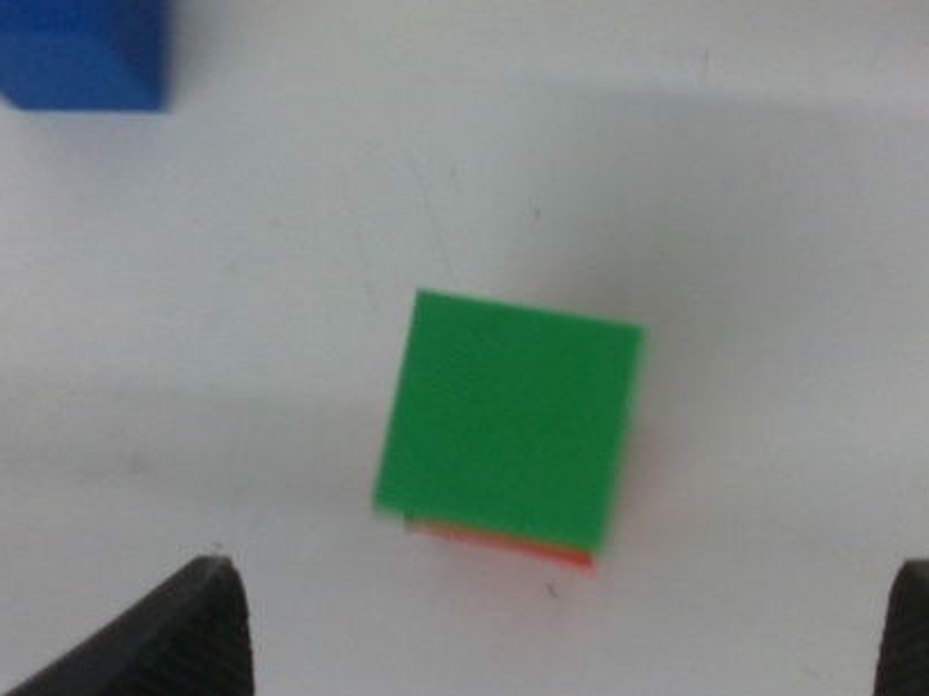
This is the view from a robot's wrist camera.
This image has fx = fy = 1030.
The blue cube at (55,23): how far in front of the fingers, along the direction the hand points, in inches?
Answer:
7.8 in
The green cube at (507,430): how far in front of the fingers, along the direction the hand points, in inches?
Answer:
3.9 in
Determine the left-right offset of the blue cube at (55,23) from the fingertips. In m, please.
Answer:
0.130 m left
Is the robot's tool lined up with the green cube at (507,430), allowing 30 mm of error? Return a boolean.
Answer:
true
